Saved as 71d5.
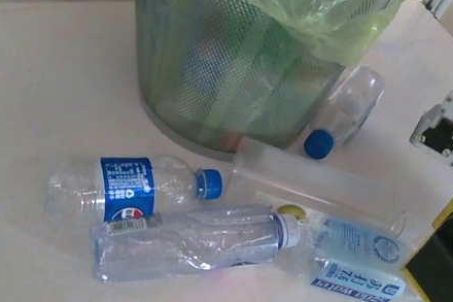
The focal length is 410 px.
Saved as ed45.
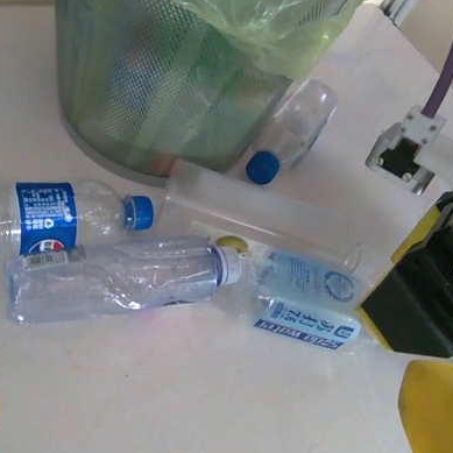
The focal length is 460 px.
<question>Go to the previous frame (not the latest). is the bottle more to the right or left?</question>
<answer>left</answer>
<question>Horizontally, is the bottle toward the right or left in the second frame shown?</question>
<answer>left</answer>
